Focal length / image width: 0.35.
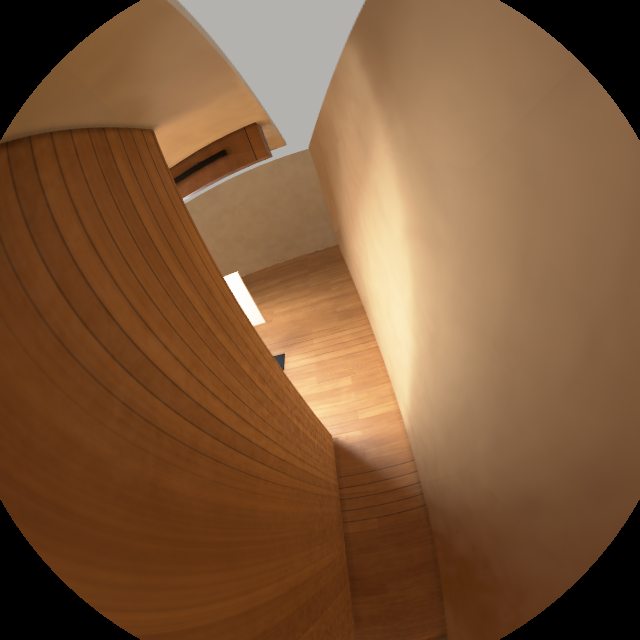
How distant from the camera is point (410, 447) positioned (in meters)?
2.089

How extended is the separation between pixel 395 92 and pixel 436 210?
1.305ft

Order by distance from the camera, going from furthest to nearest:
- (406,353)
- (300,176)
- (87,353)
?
(300,176) → (406,353) → (87,353)

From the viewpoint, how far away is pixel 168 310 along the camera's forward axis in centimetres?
62.4

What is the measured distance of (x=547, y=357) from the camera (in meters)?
0.242

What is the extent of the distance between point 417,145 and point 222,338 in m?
1.038

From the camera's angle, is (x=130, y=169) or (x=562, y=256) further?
(x=130, y=169)

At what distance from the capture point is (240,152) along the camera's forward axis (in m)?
1.303

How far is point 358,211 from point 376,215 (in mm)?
573

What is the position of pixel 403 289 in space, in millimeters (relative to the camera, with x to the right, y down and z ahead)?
(465, -170, 1163)

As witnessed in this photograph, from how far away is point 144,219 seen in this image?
21.33 inches

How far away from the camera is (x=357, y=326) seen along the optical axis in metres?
3.836

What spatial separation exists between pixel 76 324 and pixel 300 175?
657.8 cm

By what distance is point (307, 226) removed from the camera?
252.55 inches

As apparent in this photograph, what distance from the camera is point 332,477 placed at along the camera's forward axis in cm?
190.5

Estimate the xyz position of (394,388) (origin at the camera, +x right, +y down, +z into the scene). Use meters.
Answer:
(0.952, 0.875, 2.624)

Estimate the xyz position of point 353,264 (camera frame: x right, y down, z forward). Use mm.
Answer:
(582, -964, 3729)

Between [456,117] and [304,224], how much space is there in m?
6.663

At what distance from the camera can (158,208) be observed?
617 mm

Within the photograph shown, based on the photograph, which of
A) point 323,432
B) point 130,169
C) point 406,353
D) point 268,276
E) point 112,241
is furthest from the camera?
point 268,276

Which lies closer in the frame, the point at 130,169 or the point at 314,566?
the point at 130,169

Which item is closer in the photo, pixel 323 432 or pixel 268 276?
pixel 323 432

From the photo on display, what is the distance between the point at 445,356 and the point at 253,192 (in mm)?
6642
